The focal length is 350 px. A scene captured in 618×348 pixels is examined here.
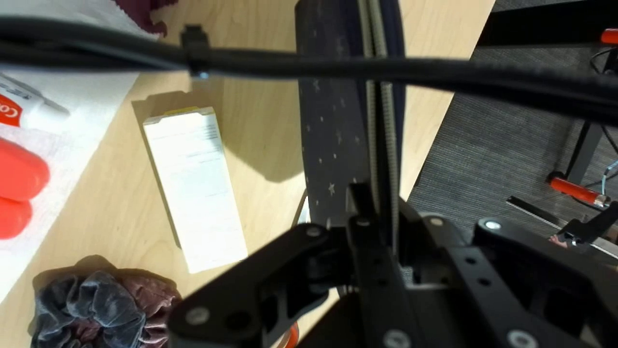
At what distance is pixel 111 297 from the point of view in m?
0.294

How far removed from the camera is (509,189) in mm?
1507

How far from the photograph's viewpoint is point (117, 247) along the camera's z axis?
310 millimetres

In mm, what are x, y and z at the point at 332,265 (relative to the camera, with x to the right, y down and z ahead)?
(7, 31, 122)

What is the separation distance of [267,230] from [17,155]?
8.01 inches

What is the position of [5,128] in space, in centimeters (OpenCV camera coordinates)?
(-22.1, -3.4, 25.6)

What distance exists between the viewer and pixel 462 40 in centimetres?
34.2

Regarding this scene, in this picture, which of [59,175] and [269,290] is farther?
[59,175]

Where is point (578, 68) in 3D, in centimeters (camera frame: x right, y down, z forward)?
(106.2, -42.6, 140.9)

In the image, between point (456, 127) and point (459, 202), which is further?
point (459, 202)

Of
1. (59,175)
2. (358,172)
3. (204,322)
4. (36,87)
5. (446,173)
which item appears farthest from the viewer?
(446,173)

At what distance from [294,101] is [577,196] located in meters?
0.584

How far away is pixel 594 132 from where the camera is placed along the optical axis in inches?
57.32

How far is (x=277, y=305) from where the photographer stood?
0.110m

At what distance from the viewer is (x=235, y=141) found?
12.21 inches

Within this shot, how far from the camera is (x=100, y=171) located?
286 mm

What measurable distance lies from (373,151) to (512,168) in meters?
1.566

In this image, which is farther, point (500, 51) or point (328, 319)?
point (500, 51)

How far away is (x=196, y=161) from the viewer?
0.273 m

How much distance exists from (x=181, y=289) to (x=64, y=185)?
13.7cm

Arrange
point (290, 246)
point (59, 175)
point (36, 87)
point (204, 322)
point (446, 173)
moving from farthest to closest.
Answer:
point (446, 173) → point (59, 175) → point (36, 87) → point (290, 246) → point (204, 322)

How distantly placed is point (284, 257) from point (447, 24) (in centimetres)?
31.1

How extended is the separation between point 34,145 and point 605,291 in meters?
0.336
